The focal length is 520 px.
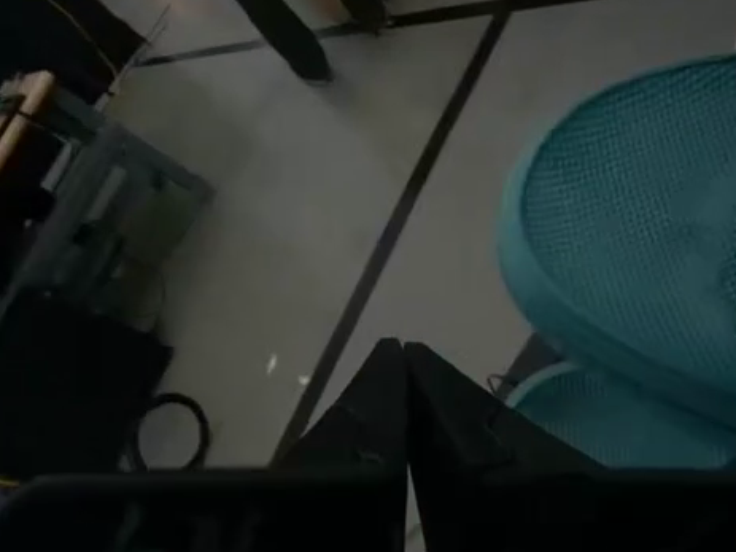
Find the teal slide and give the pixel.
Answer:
(703, 228)

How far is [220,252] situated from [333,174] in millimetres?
626

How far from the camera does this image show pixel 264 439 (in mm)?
1604

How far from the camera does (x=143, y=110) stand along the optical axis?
3.482 meters

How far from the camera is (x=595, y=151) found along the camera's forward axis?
120 mm

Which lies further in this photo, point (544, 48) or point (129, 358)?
point (129, 358)

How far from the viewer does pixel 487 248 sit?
141.3 centimetres

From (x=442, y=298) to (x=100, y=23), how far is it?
3925mm

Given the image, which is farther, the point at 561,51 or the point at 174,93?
the point at 174,93

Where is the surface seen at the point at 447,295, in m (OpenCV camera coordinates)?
(0.218, 0.053, 1.428)

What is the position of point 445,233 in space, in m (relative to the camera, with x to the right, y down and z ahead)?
(0.228, -0.126, 1.522)

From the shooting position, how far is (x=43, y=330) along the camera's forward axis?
68.20 inches

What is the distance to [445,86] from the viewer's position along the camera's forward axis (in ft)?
5.843

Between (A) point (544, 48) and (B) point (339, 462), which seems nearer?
(B) point (339, 462)

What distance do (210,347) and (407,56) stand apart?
1.351 metres

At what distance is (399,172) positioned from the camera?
174.6 centimetres

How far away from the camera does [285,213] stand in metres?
2.040

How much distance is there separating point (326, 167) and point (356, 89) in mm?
372
